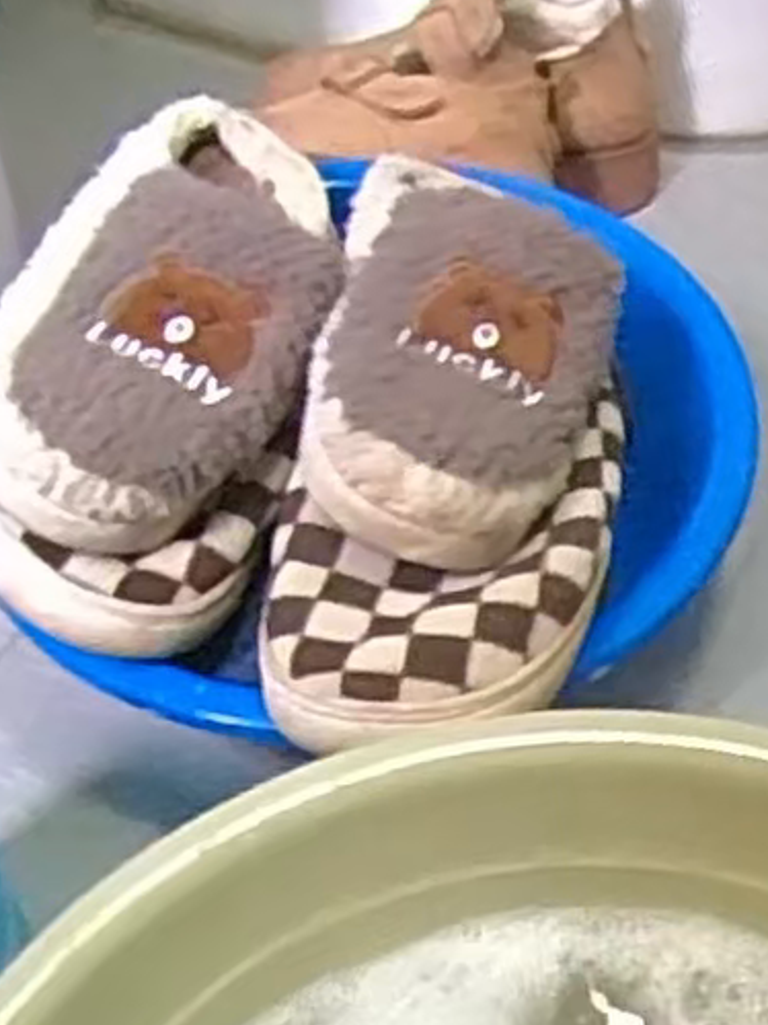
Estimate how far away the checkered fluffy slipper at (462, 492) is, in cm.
55.4
